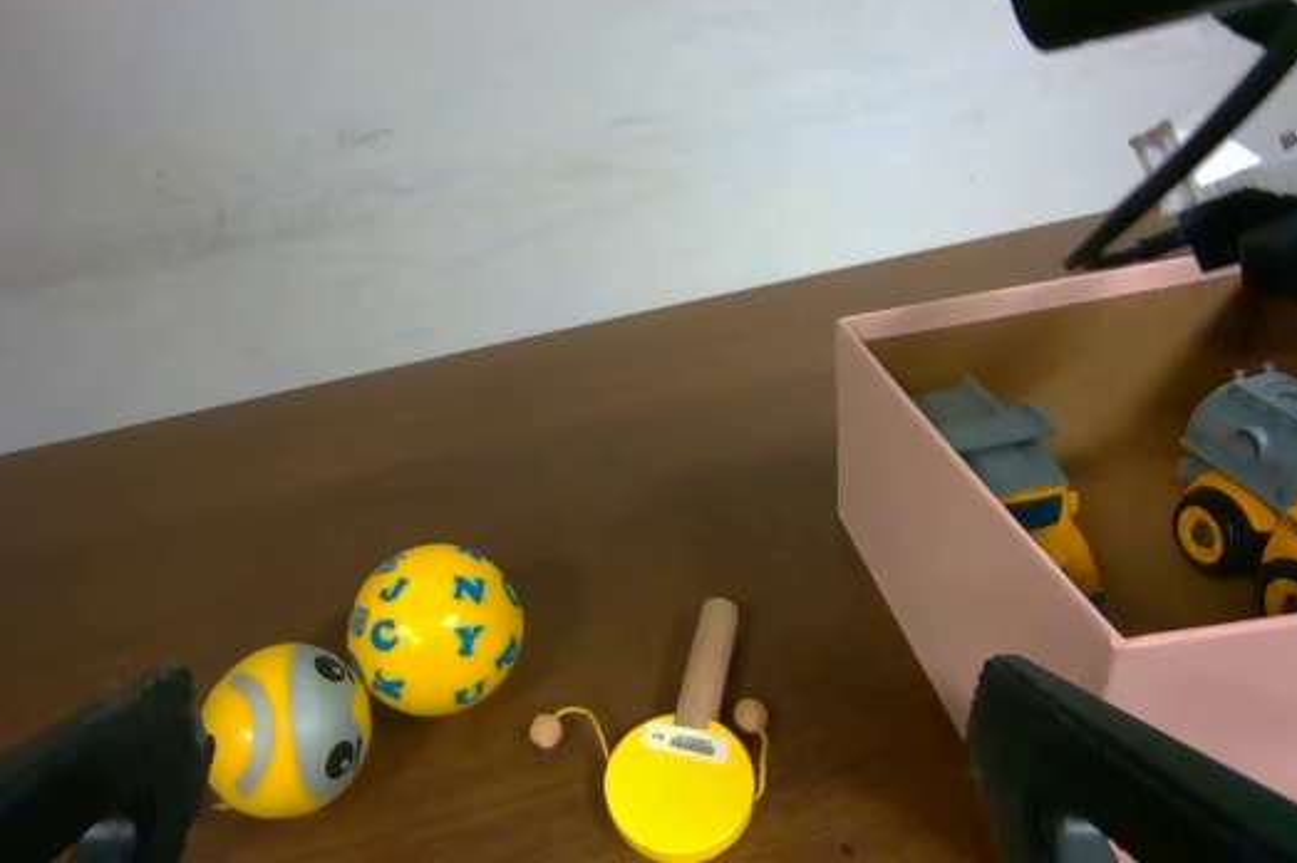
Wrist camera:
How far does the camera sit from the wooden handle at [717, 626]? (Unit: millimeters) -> 313
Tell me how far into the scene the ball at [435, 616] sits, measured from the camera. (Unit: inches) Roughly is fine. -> 11
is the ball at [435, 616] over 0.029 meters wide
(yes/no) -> yes
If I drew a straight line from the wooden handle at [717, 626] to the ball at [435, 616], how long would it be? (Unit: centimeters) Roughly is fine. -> 11
